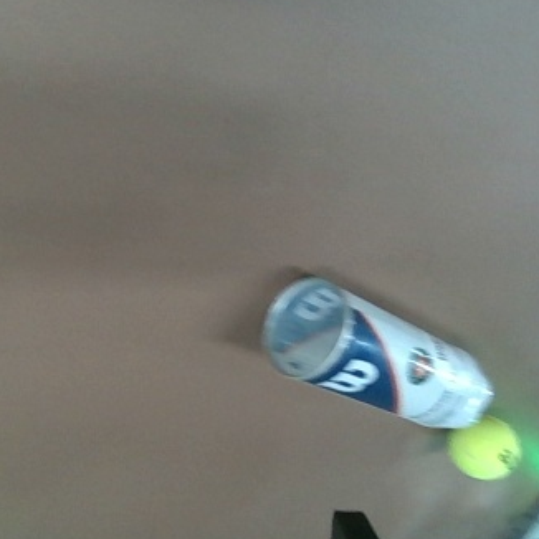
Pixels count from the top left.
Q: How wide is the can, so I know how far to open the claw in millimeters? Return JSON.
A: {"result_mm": 70}
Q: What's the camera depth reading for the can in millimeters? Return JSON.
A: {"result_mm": 459}
